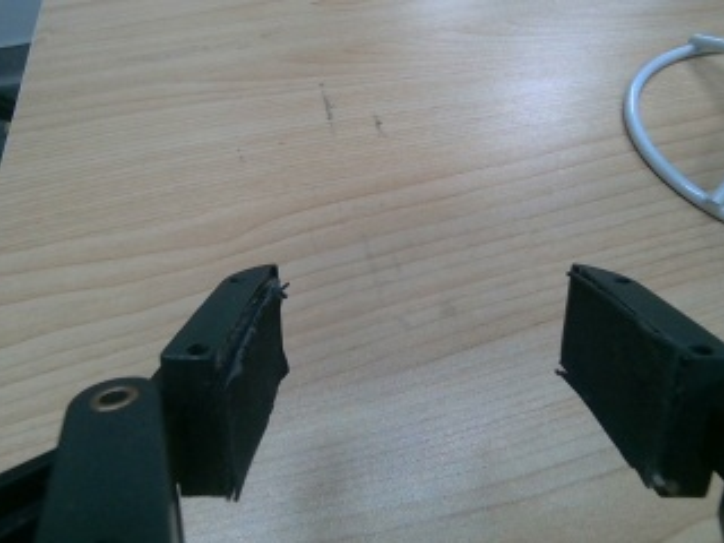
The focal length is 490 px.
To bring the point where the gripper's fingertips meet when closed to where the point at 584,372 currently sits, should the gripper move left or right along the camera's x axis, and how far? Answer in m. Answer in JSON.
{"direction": "right", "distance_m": 0.031}

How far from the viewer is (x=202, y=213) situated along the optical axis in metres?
0.20

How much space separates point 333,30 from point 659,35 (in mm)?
174

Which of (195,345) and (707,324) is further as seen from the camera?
(707,324)

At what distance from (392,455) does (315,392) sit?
30mm

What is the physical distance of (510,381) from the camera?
15.1cm

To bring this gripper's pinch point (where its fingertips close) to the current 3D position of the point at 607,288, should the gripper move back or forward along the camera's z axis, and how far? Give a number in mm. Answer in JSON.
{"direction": "back", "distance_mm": 26}

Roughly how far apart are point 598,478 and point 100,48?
31.0 cm

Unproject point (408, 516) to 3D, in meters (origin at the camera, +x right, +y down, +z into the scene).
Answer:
(0.012, 0.066, 0.131)

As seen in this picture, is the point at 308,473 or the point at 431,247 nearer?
the point at 308,473

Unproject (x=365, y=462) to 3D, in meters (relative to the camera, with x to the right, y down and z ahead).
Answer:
(0.001, 0.054, 0.140)

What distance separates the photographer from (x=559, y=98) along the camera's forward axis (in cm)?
22.9

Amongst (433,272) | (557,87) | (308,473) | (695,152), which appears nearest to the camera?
(308,473)

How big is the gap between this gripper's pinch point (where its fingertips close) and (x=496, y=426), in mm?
56

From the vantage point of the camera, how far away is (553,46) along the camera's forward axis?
0.25 metres

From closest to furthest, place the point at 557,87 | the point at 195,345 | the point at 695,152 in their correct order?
the point at 195,345
the point at 695,152
the point at 557,87

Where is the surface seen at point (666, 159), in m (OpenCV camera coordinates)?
(0.123, -0.045, 0.195)

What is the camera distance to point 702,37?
23.7cm

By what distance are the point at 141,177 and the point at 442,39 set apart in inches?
6.63

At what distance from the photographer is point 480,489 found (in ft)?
0.44

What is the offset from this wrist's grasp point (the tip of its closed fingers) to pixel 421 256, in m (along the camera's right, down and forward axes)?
(0.010, -0.013, 0.067)

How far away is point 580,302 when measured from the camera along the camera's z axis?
95 mm

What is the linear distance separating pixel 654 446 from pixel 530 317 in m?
0.09

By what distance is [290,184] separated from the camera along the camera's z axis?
205mm

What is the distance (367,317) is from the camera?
6.56 inches

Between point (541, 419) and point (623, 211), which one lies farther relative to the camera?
point (623, 211)

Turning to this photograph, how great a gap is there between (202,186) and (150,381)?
151 mm
